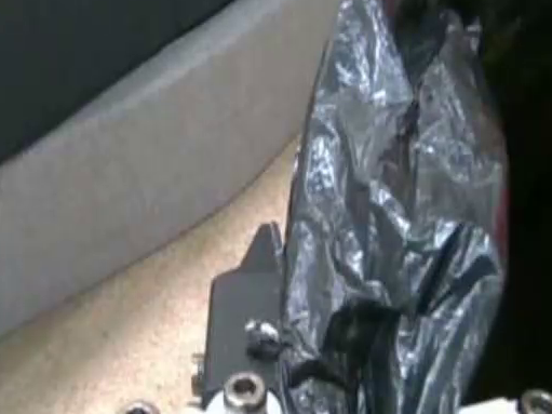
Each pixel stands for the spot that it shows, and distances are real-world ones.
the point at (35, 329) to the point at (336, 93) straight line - 464 mm
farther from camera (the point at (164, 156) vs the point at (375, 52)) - the point at (164, 156)
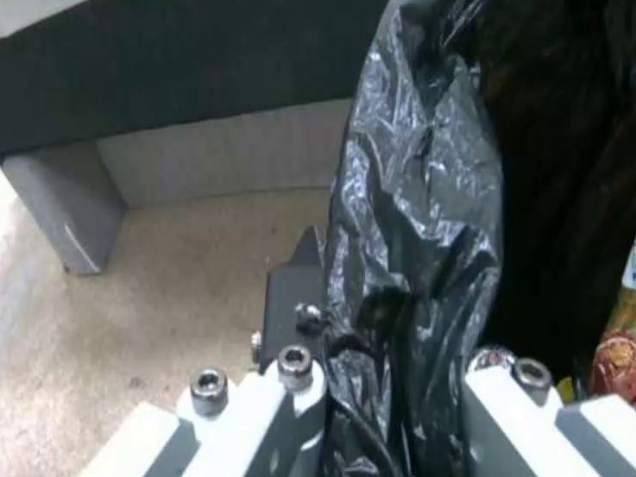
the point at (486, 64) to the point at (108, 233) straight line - 576 mm
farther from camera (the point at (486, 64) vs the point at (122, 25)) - the point at (122, 25)
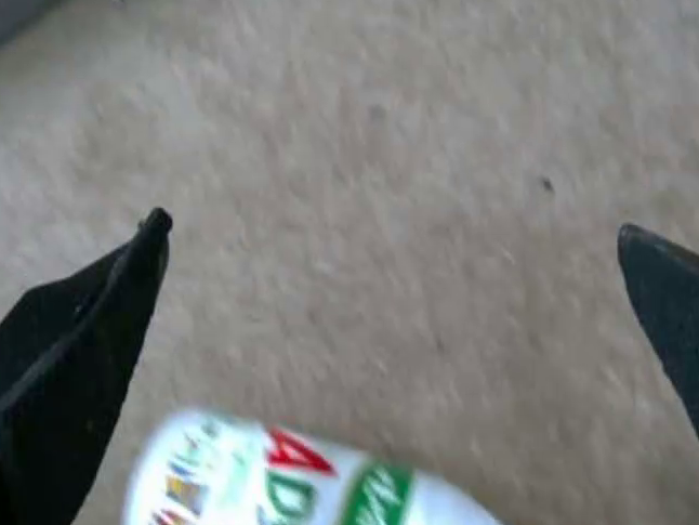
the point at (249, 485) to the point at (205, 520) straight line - 15 mm
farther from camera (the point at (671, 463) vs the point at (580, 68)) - the point at (580, 68)
